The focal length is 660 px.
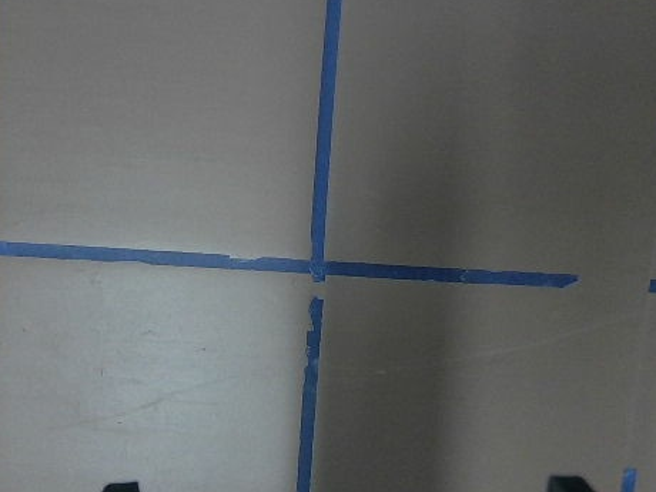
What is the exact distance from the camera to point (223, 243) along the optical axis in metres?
0.468

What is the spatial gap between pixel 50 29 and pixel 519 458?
1.491 ft

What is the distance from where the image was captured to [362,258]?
18.69 inches

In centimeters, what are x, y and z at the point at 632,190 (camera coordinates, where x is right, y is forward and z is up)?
(21.4, 48.0, 3.9)

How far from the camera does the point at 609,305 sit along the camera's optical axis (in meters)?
0.488

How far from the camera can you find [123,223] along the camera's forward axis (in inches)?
18.22

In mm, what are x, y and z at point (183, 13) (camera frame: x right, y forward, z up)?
(-99, 450, 159)

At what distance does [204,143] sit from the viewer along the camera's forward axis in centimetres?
46.0

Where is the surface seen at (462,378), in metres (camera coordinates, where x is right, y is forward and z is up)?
(0.098, 0.487, -0.097)

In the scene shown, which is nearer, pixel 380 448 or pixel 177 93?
pixel 177 93

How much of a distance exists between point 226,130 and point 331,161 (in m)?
0.077

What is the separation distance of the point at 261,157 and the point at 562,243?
0.222 meters

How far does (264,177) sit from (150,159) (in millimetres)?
81

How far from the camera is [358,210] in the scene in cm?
47.1

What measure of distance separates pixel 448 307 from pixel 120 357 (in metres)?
0.240

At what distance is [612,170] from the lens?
0.478 m

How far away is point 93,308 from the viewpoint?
0.468 meters

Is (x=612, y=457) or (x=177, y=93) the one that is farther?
(x=612, y=457)

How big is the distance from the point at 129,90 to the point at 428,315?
0.869 ft

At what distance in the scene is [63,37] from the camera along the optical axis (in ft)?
1.469

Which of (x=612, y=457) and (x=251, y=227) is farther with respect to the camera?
(x=612, y=457)
